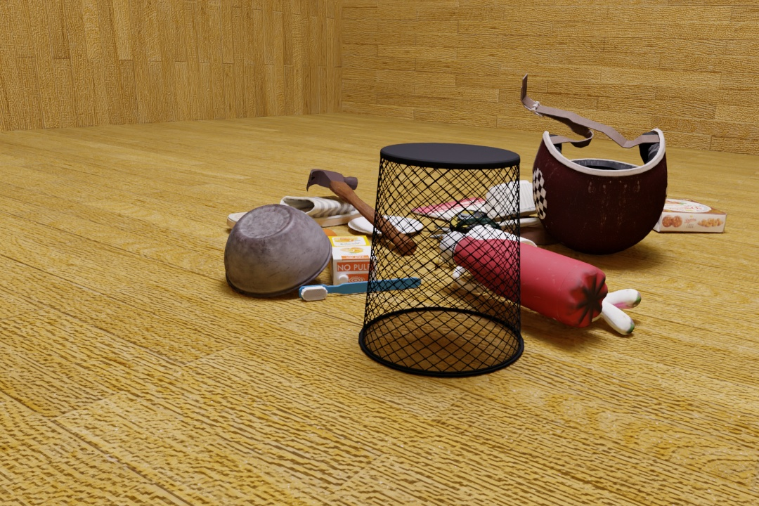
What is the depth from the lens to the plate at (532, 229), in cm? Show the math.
Opposite edges: (506, 220), (555, 243)
Actual size across the line of sight ≈ 10.0 cm
Size in the image = √((555 - 506)² + (243 - 220)²) = 54 px
Focal length ≈ 640 px
Depth = focal length · actual size / size in the image = 640 · 10.0 / 54 = 118.5 cm
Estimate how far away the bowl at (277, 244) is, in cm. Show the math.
Opposite edges: (224, 252), (330, 252)
Actual size across the line of sight ≈ 14.1 cm
Size in the image = 330 - 224 = 106 px
Depth = focal length · actual size / size in the image = 640 · 14.1 / 106 = 85.1 cm
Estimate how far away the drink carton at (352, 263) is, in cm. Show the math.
Opposite edges: (349, 235), (349, 282)
Actual size across the line of sight ≈ 6.7 cm
Size in the image = 282 - 235 = 47 px
Depth = focal length · actual size / size in the image = 640 · 6.7 / 47 = 91.2 cm
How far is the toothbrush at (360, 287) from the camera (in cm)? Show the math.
Opposite edges: (298, 293), (420, 283)
Actual size across the line of sight ≈ 16.1 cm
Size in the image = √((420 - 298)² + (293 - 283)²) = 122 px
Depth = focal length · actual size / size in the image = 640 · 16.1 / 122 = 84.5 cm
